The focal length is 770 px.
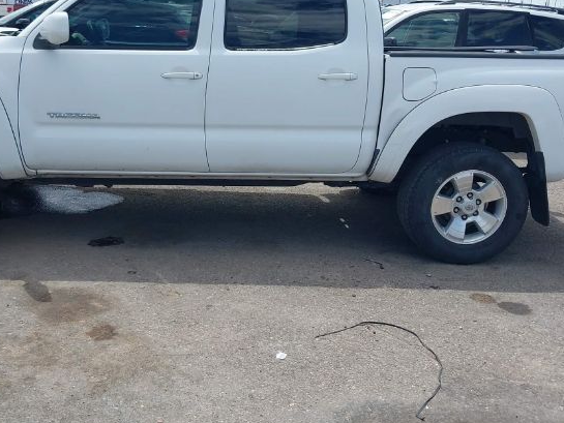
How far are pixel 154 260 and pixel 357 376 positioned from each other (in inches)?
78.6

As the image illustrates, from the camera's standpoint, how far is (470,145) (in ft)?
18.3

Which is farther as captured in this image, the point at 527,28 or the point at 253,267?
the point at 527,28

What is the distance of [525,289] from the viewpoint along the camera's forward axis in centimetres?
532

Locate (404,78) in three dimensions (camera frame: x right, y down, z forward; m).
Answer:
(0.84, -0.92, 5.32)

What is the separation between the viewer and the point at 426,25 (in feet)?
30.9

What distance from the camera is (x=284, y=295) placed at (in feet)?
16.2

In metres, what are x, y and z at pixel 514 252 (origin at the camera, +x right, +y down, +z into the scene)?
(1.78, 0.31, 6.08)

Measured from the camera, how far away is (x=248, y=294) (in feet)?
16.1

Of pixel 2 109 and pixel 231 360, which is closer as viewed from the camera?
pixel 231 360

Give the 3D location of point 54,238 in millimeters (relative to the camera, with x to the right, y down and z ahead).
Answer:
(-1732, 207, 5788)

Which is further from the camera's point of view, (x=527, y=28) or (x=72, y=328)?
(x=527, y=28)

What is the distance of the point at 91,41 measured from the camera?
5.15 meters

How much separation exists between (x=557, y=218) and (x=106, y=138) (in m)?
4.17

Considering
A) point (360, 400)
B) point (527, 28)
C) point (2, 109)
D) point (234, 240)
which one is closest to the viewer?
point (360, 400)

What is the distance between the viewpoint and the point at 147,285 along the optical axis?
4950 mm

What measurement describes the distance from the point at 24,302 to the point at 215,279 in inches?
48.7

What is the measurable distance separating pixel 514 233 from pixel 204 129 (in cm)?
232

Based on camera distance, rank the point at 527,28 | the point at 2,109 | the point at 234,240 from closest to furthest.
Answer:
the point at 2,109, the point at 234,240, the point at 527,28

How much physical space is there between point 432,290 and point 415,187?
0.75 m

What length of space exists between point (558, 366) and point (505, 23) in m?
6.10

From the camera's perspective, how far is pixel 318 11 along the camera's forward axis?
5329 millimetres

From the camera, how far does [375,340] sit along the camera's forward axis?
4.37 m
